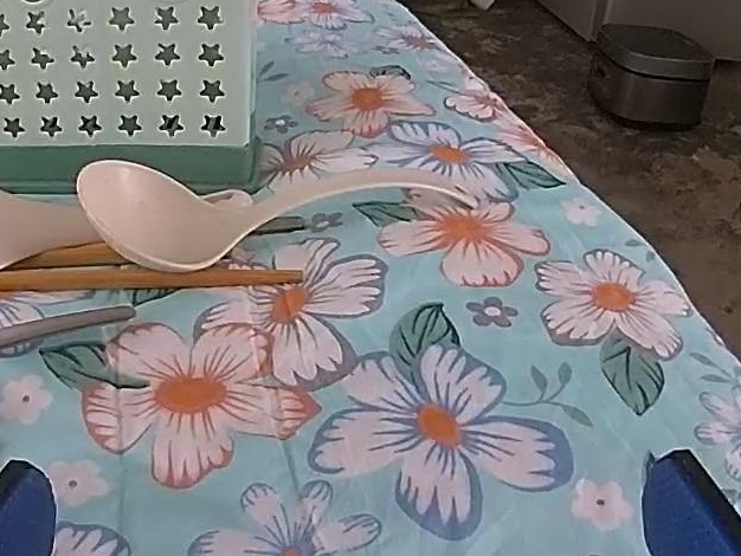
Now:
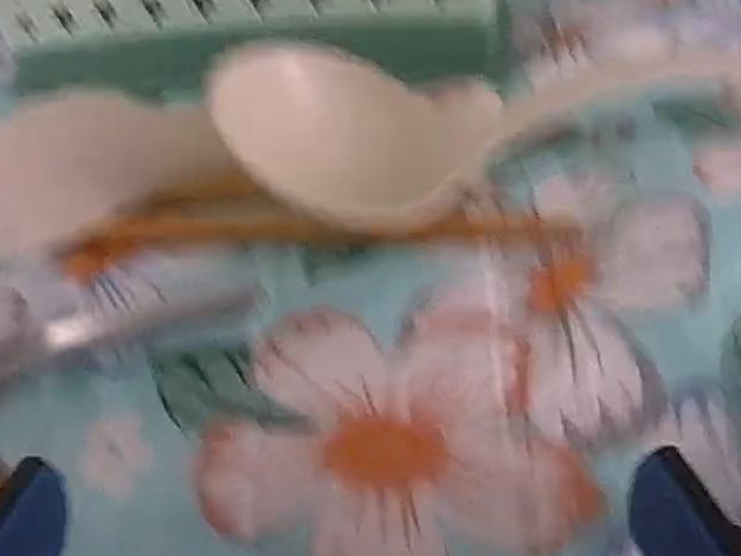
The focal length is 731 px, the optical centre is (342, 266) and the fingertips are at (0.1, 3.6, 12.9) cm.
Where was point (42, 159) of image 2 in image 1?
out of view
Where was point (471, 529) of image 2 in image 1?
[244, 428]
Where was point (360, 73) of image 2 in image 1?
[165, 182]
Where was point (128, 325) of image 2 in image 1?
[21, 333]
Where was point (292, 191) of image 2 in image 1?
[130, 252]
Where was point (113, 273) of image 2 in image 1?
[2, 302]
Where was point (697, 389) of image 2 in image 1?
[375, 355]
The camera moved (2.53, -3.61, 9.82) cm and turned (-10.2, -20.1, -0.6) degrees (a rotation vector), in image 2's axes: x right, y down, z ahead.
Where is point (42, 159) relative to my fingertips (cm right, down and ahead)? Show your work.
In image 1: out of view, so can't triangulate
Depth by eye ≈ 20.1 cm
Right of the camera ≈ -8.9 cm
Down from the camera ≈ -3.2 cm
Offset = (right, down, depth) - fingertips = (-8.9, -3.2, 20.1) - (0.1, 3.6, 12.9) = (-9.0, -6.8, 7.2) cm
Between the fingers? no
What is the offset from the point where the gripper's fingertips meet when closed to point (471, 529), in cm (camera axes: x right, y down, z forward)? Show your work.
In image 1: (244, 428)
Lens distortion: large, but it has little effect on this depth
With the camera's turn undone = (244, 428) rotated by (10.2, 20.1, 0.6) degrees = (503, 296)
Disparity in y = 296 - 529 = -233 px
Pixels from centre = 296 - 266 = 30 px
Depth = (focal length * move down - pixels from centre * move ahead) / disparity = (731 * (-3.61) - 30 * 9.82) / (-233) = (-2638.91 - 294.6) / (-233) = -2933.51 / (-233) = 12.6 cm
Right of the camera ≈ 2.4 cm
Down from the camera ≈ 4.8 cm
Offset = (right, down, depth) - fingertips = (2.4, 4.8, 12.6) - (0.1, 3.6, 12.9) = (2.3, 1.2, -0.3) cm
Between the fingers? maybe
